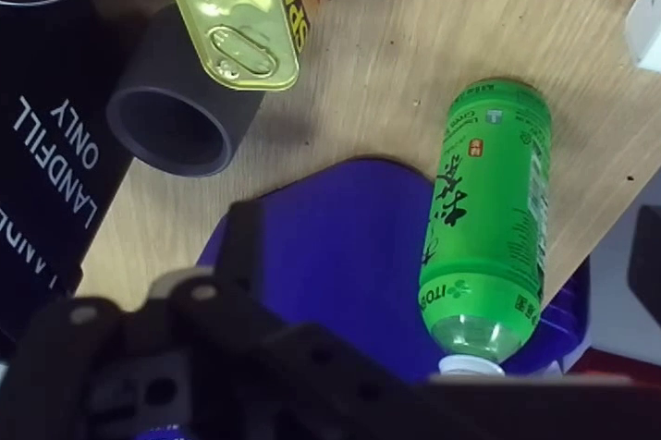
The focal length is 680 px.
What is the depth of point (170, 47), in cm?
41.9
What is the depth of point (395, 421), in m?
0.08
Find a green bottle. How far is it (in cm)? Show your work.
Location: (480, 293)
Opposite edges: (429, 223), (545, 229)
Span in pixels = sqrt((545 - 429)^2 + (229 - 223)^2) = 116 px
Physical span ≈ 6.1 cm
Distance from the camera = focal length * physical span / span in pixels = 680 * 6.1 / 116 = 35.8 cm
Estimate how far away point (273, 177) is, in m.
0.57
